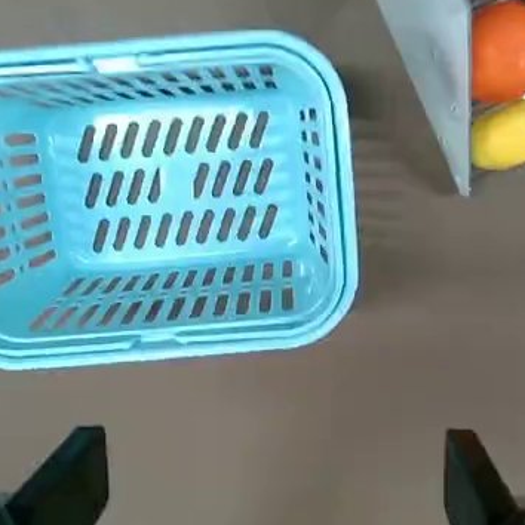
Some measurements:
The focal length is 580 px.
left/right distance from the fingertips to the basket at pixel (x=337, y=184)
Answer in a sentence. With respect to the gripper tips, the lateral displacement of the basket is 24 mm to the right.
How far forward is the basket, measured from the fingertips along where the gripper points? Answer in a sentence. The approach depth from the fingertips to the basket is about 277 mm.
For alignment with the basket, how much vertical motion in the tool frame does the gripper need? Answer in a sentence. Relative to where the jaws point in the wrist view, the basket is 65 mm up.
